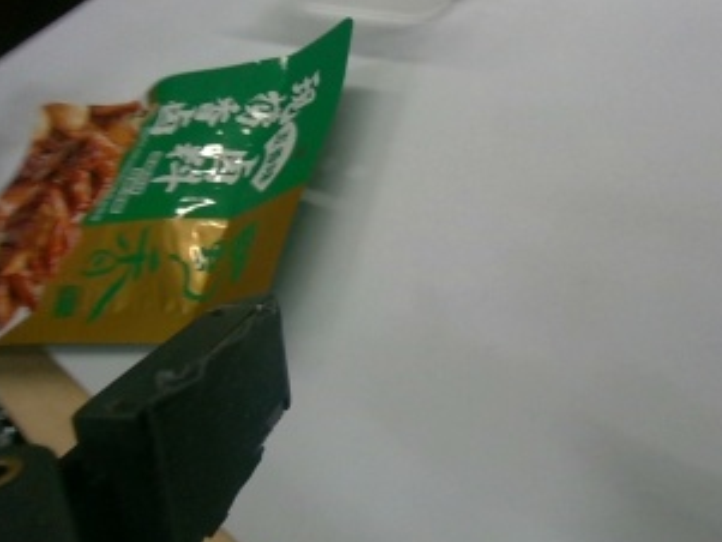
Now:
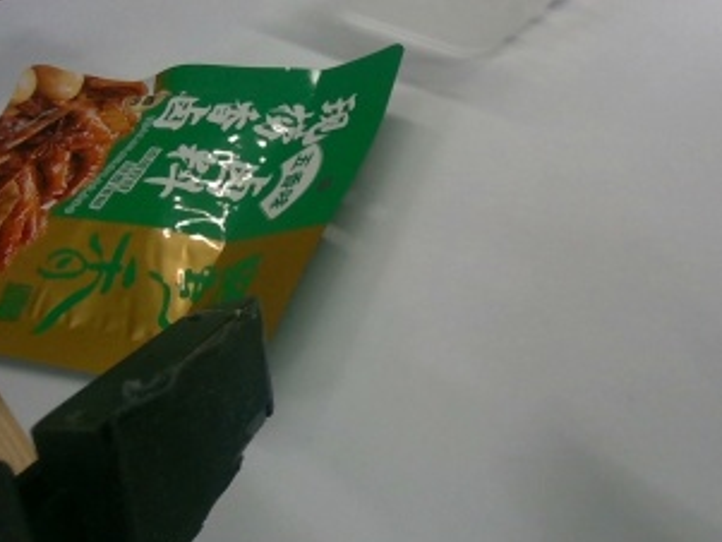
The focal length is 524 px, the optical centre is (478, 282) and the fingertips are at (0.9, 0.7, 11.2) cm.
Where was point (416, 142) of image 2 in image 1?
[383, 107]
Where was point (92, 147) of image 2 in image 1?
[104, 163]
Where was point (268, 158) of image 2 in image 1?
[253, 142]
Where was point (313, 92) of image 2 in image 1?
[283, 77]
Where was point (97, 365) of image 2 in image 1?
[142, 338]
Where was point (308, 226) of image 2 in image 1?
[288, 191]
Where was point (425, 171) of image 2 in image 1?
[392, 129]
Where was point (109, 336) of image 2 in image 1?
[147, 313]
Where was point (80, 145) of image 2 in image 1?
[94, 163]
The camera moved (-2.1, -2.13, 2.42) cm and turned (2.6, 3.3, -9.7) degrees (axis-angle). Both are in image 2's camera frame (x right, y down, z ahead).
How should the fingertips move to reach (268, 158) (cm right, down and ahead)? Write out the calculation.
Same point in image 1: (253, 142)
Lens distortion: small
Corrected for the turn = (253, 142) rotated by (-2.6, -3.3, 9.7) degrees = (245, 125)
Disparity in y = 125 - 158 = -33 px
Pixels from centre = 125 - 282 = -157 px
Depth = (focal length * move down - pixels from centre * move ahead) / disparity = (524 * (-2.13) - (-157) * 2.42) / (-33) = (-1116.12 - (-379.94)) / (-33) = -736.18 / (-33) = 22.3 cm
Right of the camera = (x - centre x) * depth / focal length = (268 - 478) * 22.3 / 524 = -8.9 cm
Down from the camera = (y - centre y) * depth / focal length = (158 - 282) * 22.3 / 524 = -5.3 cm
Offset = (right, down, depth) - fingertips = (-8.9, -5.3, 22.3) - (0.9, 0.7, 11.2) = (-9.8, -6.0, 11.1) cm
Between the fingers? no
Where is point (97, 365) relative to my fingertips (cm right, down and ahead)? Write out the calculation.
Same point in image 1: (142, 338)
Lens distortion: small
Corrected for the turn = (142, 338) rotated by (-2.6, -3.3, 9.7) degrees = (90, 302)
Disparity in y = 302 - 365 = -63 px
Pixels from centre = 302 - 282 = 20 px
Depth = (focal length * move down - pixels from centre * move ahead) / disparity = (524 * (-2.13) - 20 * 2.42) / (-63) = (-1116.12 - 48.4) / (-63) = -1164.52 / (-63) = 18.5 cm
Right of the camera: about -13.6 cm
Down from the camera: about 3.0 cm
Offset = (right, down, depth) - fingertips = (-13.6, 3.0, 18.5) - (0.9, 0.7, 11.2) = (-14.5, 2.3, 7.3) cm
Between the fingers? no
